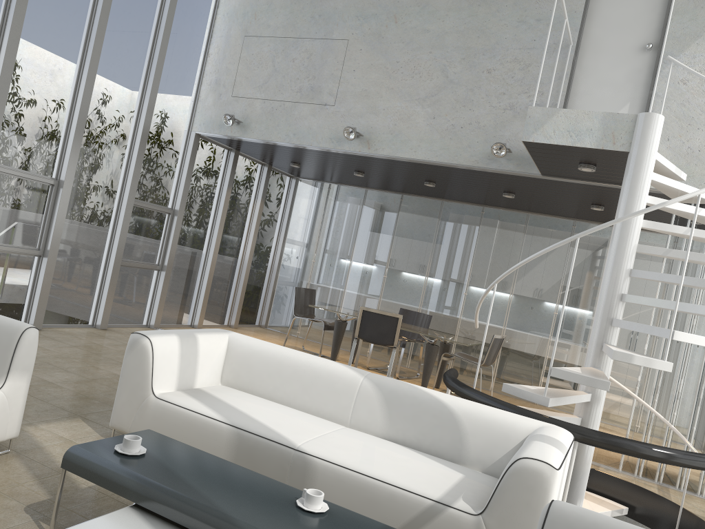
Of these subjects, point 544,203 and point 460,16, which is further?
point 544,203

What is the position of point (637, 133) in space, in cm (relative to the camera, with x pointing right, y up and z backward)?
(221, 102, -473)

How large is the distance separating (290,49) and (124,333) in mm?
4067

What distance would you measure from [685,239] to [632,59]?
1866mm

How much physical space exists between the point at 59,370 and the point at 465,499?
371cm

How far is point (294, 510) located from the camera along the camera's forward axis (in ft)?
7.81

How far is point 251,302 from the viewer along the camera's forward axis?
10.4 metres

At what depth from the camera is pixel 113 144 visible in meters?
7.14

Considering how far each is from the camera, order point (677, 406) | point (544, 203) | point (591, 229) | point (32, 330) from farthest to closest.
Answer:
point (544, 203), point (677, 406), point (591, 229), point (32, 330)

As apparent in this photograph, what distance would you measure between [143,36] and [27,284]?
10.4 ft

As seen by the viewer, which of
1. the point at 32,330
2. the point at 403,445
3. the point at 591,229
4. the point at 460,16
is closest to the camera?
the point at 32,330

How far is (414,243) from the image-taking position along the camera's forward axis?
31.8ft

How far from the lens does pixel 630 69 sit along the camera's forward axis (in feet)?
19.9

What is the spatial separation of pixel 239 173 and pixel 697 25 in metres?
6.23

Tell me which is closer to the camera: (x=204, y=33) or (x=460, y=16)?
(x=460, y=16)

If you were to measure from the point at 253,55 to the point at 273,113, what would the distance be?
0.88 meters

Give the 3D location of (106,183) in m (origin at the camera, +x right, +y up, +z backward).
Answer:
(-2.88, 0.95, -7.16)

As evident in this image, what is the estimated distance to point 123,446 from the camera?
2.60 metres

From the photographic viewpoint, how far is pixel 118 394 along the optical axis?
376 cm

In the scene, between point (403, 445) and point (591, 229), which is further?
point (591, 229)

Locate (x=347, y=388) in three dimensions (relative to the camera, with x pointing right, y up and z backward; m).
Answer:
(-0.03, -0.79, -3.91)

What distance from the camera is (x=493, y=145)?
6.26 m

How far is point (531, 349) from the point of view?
8.79 meters
